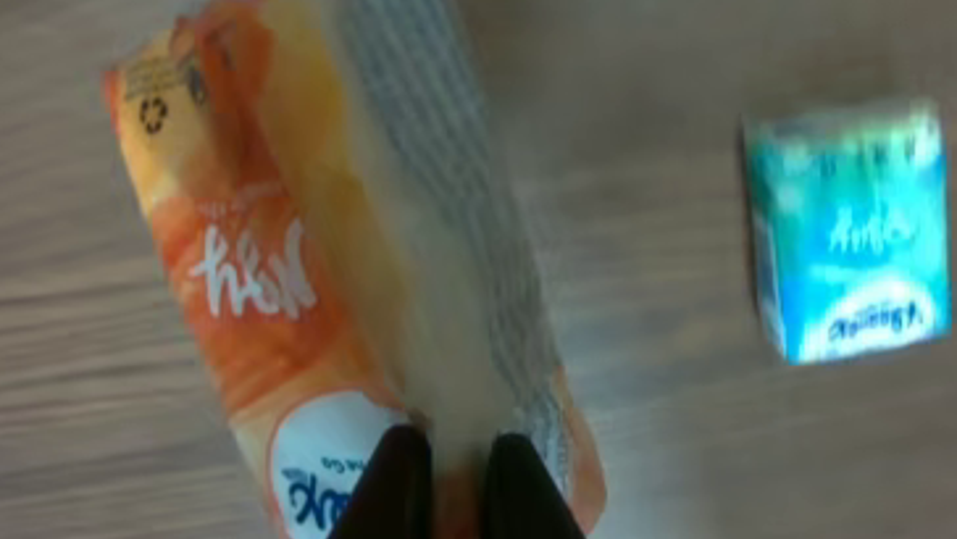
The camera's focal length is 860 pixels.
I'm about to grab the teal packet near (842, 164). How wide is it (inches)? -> 2.1 in.
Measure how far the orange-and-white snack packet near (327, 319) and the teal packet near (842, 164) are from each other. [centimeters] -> 19.7 cm.
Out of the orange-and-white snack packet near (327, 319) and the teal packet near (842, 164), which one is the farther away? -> The teal packet.
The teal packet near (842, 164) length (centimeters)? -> 7.6 cm.
